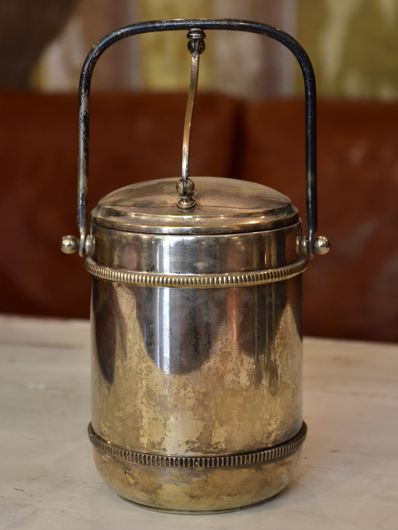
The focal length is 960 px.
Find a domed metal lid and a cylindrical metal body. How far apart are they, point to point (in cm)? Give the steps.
Domed metal lid: pixel (201, 218), depth ≈ 59.0 cm
Cylindrical metal body: pixel (197, 364), depth ≈ 59.9 cm
Gap in the image plane ≈ 9.2 cm
Depth gap = 59.9 − 59.0 = 0.9 cm
Straight-line distance = √(gap in the image plane² + depth gap²) = √(9.2² + 0.9²) = 9.2 cm
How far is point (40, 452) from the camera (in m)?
0.73
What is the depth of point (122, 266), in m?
0.61
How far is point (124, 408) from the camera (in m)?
0.62
